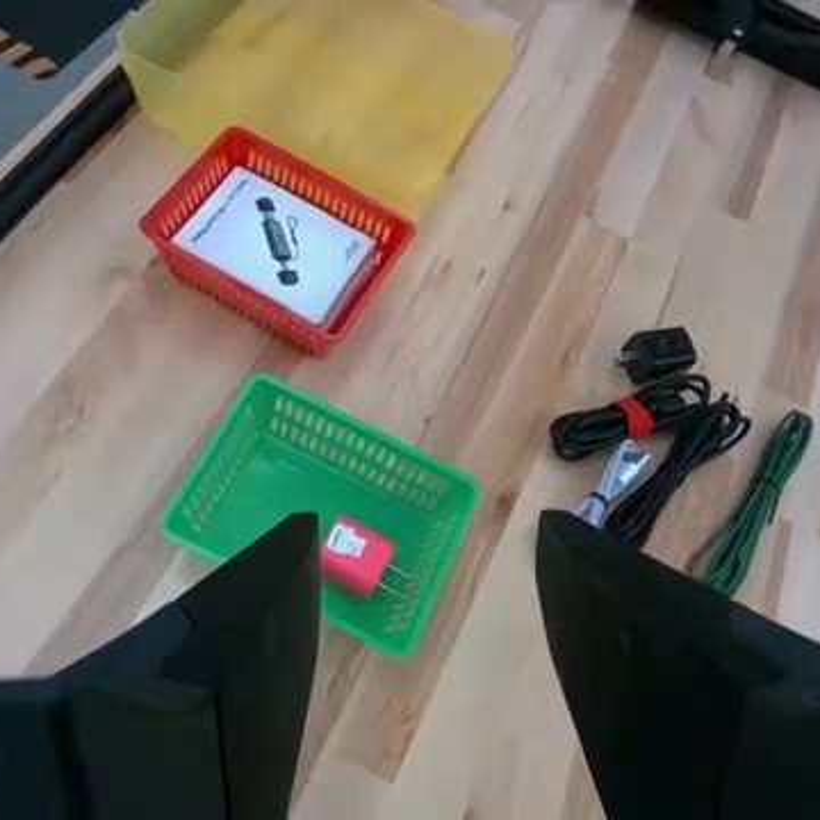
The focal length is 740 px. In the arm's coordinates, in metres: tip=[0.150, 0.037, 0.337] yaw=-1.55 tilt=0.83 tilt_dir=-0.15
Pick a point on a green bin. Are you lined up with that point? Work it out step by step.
Green bin: at (297, 458)
Spot straight below the gripper: (276, 726)
Gap right in the picture ~ 0.004 m
Gap up in the picture ~ 0.161 m
Picture right, in the arm's axes = (cos(yaw), sin(yaw)) = (cos(-1.55), sin(-1.55)) = (0.021, -1.000)
Picture up, in the arm's axes = (-sin(yaw), cos(yaw)) = (1.000, 0.021)
Move = gap right * picture right + gap up * picture up = 0.004 * (0.021, -1.000) + 0.161 * (1.000, 0.021) = (0.161, -0.001) m
Goal = tip + move = (0.150, 0.037) + (0.161, -0.001) = (0.311, 0.036) m
Distance to move = sqrt(0.161**2 + (-0.001)**2) = 0.161 m
Lined up (within 0.02 m)? 0.161 >= 0.02, so no
